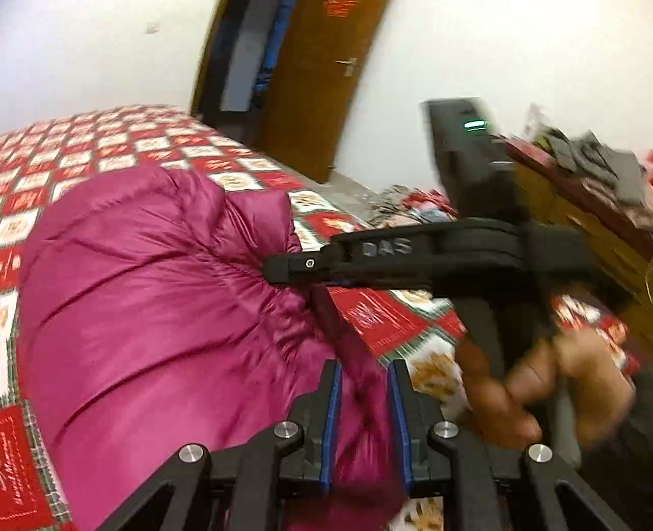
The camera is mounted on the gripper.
Please report the distance between the lens and point (342, 195). No need to be exact.
8 feet

How much farther from the camera is the cluttered wooden dresser at pixel (614, 253) than point (504, 199)? No need to be exact.
2 feet

Give a pixel on the brown wooden door, and its distance along the optical axis in feet.
(323, 69), 7 feet

